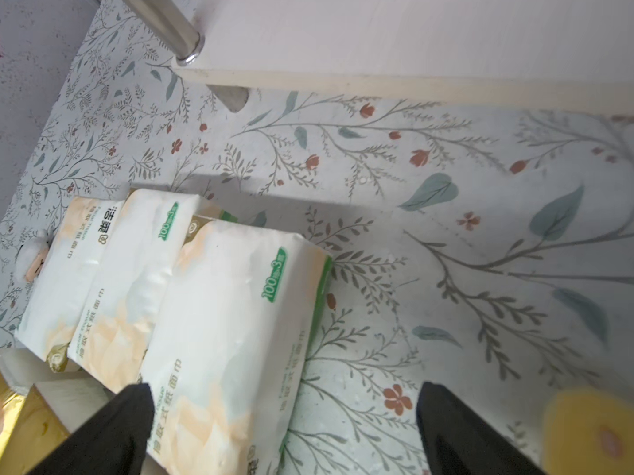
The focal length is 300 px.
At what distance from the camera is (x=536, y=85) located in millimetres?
128

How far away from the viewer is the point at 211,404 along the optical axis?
0.486ft

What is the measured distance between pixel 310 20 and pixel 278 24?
0.027 meters

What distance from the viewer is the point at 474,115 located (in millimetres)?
201

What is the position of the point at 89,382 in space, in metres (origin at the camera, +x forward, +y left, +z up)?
(0.218, 0.182, -0.108)

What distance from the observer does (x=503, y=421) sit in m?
0.154

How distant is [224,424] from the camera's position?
144 millimetres

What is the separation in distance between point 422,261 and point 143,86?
418 mm

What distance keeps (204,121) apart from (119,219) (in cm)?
13.7

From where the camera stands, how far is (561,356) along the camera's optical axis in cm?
15.4

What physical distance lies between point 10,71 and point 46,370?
600 mm

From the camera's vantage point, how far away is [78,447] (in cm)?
6.0

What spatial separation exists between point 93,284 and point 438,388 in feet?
0.823

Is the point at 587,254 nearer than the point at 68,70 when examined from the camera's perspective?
Yes

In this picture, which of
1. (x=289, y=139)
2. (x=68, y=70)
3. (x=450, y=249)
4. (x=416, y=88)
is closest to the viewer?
(x=416, y=88)

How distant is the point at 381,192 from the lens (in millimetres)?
211

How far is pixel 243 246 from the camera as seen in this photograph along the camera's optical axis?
17.3 centimetres

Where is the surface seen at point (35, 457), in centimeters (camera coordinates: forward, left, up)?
(16.9, 17.8, -12.9)

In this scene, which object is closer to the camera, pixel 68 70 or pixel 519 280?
pixel 519 280

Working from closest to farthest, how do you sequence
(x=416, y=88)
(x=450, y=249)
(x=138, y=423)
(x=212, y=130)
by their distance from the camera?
(x=138, y=423) → (x=416, y=88) → (x=450, y=249) → (x=212, y=130)

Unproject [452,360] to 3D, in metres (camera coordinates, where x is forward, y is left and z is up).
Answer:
(0.169, -0.071, -0.061)

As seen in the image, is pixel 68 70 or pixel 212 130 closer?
pixel 212 130

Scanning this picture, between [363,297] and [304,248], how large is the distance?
5.5 centimetres
